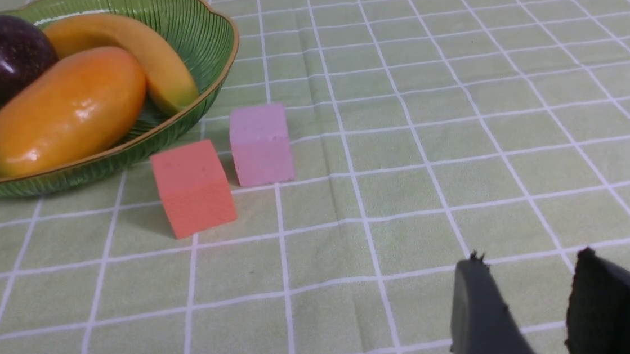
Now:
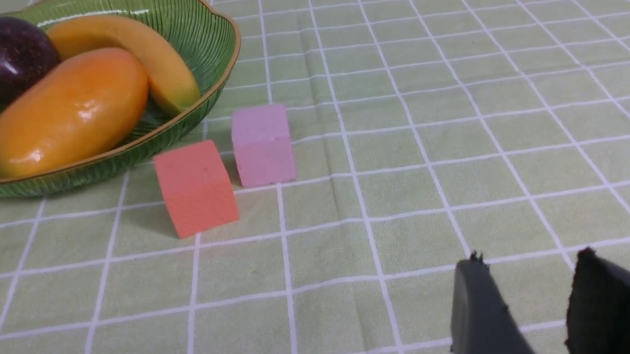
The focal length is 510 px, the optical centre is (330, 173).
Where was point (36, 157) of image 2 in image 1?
[33, 157]
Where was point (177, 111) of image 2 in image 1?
[175, 111]
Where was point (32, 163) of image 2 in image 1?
[28, 162]
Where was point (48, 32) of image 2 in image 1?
[45, 30]
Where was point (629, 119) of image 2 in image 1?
[628, 119]
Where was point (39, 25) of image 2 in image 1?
[36, 23]
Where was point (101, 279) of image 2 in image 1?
[98, 280]
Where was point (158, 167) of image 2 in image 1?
[155, 167]
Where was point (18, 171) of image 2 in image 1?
[14, 171]
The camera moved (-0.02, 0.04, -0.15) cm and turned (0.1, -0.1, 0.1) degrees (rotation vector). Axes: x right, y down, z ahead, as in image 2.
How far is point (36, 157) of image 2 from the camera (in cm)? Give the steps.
Match in image 1: (33, 157)
Lens distortion: small
Without the rotation = (33, 157) rotated by (-0.1, 0.1, -0.1) degrees = (34, 158)
Disparity in x = 34 − 36 = -2 px, too small to triangulate
Estimated depth ≈ 28.7 cm
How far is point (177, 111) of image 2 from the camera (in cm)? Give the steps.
Match in image 1: (175, 111)
Lens distortion: small
Without the rotation = (175, 111) rotated by (-0.1, 0.1, -0.1) degrees = (176, 112)
Disparity in x = 176 − 177 = -1 px, too small to triangulate
Estimated depth ≈ 35.1 cm
